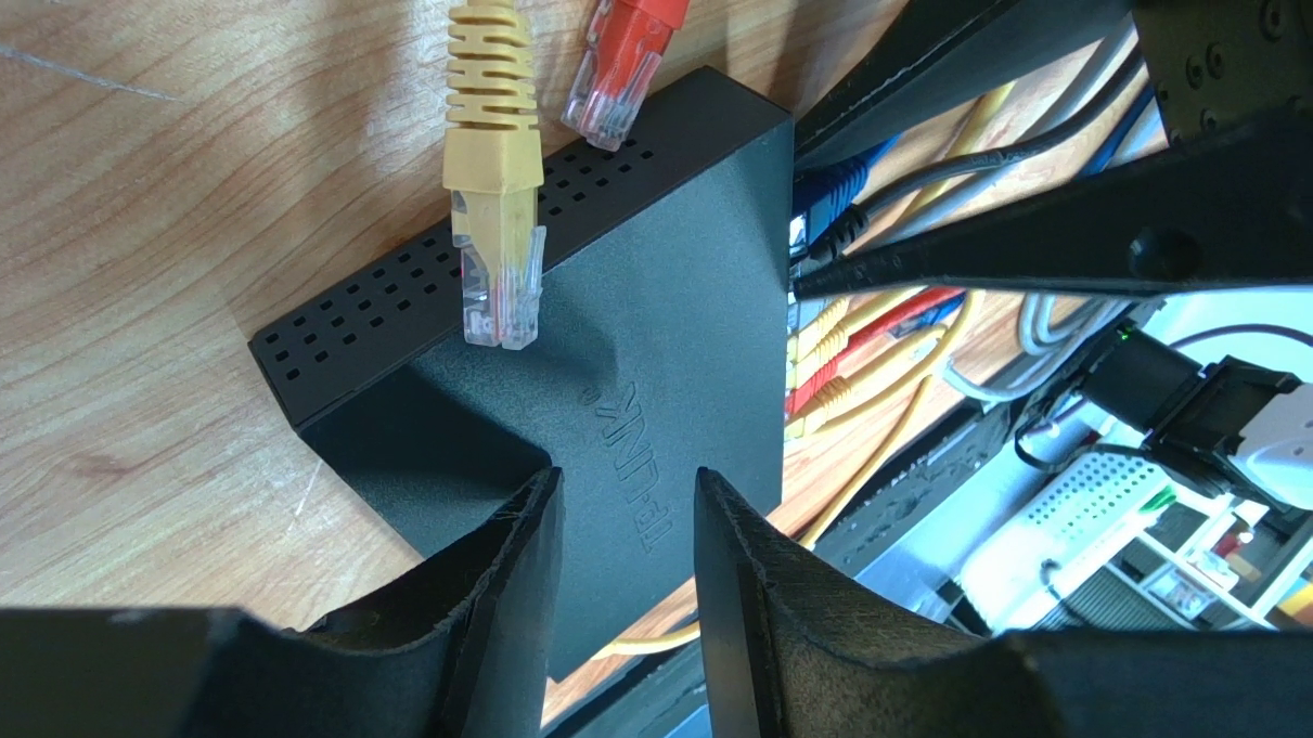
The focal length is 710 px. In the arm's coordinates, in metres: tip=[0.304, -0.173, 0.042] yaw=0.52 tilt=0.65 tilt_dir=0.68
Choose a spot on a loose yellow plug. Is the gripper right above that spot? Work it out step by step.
Loose yellow plug: at (497, 261)
Where the gripper would land: (594, 452)
Gap right in the picture ≈ -0.020 m
Gap up in the picture ≈ 0.063 m
Picture right, in the arm's axes = (cos(yaw), sin(yaw)) = (cos(0.52), sin(0.52)) = (0.868, 0.497)
Picture up, in the arm's axes = (-sin(yaw), cos(yaw)) = (-0.497, 0.868)
Move = gap right × picture right + gap up × picture up = -0.020 × (0.868, 0.497) + 0.063 × (-0.497, 0.868) = (-0.049, 0.045) m
Target = tip + move = (0.304, -0.173) + (-0.049, 0.045) = (0.255, -0.128) m
Distance to move = √((-0.049)² + 0.045²) = 0.067 m
Lined up (within 0.02 m)? 0.067 ≥ 0.02, so no
